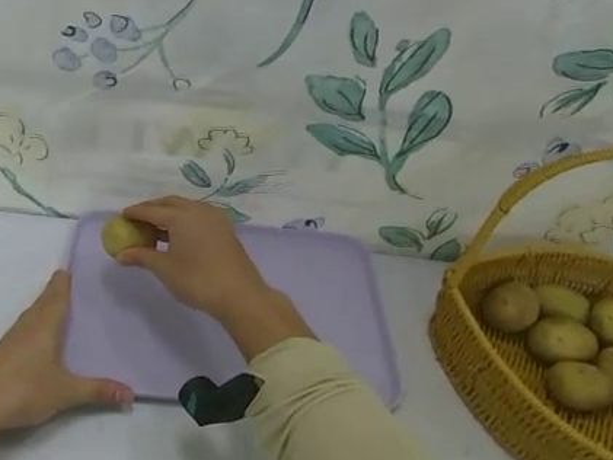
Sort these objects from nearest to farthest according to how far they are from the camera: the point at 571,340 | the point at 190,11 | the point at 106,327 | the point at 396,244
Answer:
the point at 190,11 < the point at 106,327 < the point at 571,340 < the point at 396,244

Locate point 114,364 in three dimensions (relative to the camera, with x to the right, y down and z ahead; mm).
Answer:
(-158, 122, 574)

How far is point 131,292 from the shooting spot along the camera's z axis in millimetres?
626

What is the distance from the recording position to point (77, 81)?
0.54 meters

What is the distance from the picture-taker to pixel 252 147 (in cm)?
62.0

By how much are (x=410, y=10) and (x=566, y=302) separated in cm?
34.5

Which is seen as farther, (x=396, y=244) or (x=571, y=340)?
(x=396, y=244)

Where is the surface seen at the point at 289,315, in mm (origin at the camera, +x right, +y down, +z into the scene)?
(-13, 67, 509)

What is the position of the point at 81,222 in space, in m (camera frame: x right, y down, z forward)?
(-0.222, -0.007, 0.670)

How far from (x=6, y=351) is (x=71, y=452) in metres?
0.10

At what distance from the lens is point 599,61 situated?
1.832 feet

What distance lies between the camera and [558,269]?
71.2cm

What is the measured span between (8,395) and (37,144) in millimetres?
247

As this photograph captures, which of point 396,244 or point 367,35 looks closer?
point 367,35

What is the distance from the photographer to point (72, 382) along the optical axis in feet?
1.68

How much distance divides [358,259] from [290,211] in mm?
114

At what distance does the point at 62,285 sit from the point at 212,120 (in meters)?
0.20

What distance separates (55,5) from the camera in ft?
1.58

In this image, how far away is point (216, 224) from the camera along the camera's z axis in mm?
531

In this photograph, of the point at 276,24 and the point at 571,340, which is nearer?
the point at 276,24

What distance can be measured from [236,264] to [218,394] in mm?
99

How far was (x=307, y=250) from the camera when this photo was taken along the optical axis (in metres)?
0.76

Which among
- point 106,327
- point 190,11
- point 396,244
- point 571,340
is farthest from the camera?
point 396,244
